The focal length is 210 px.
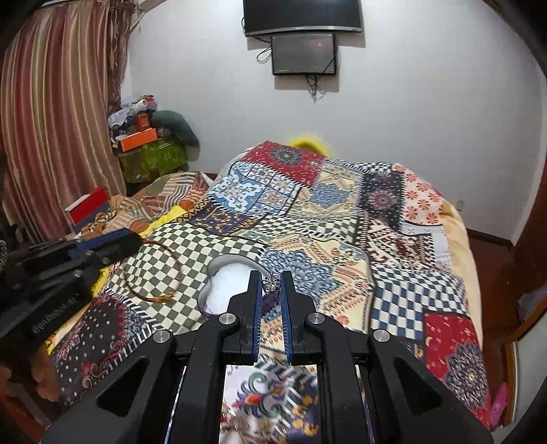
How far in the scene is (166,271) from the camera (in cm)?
30.0

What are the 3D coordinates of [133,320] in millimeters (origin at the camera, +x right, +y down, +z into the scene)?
(-177, 125, 219)

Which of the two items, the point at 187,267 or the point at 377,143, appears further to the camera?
the point at 377,143

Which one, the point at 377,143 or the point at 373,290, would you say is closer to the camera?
the point at 373,290

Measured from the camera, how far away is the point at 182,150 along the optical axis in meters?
1.601

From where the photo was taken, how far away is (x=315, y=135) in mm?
1274

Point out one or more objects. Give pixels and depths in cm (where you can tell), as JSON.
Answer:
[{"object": "purple heart-shaped box", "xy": [226, 289], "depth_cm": 25.2}, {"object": "patchwork bedspread", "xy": [342, 219], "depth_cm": 40.3}, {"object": "red box", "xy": [87, 205], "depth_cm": 86.7}, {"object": "cluttered green stand", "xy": [150, 157], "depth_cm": 132.7}, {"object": "small silver ring", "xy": [271, 285]}]

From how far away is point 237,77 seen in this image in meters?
1.191

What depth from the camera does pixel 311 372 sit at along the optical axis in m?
0.160

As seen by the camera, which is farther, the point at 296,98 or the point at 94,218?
the point at 296,98

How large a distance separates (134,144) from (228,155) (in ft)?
2.423

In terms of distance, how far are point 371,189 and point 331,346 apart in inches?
25.13

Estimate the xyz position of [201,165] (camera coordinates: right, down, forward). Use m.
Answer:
(-0.564, -0.530, 1.731)

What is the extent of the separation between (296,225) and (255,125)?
117.9cm

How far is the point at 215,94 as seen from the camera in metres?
1.313

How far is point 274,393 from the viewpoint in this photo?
0.474 feet

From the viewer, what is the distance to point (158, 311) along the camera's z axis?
0.249m

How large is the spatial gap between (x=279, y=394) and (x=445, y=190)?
1.624 m
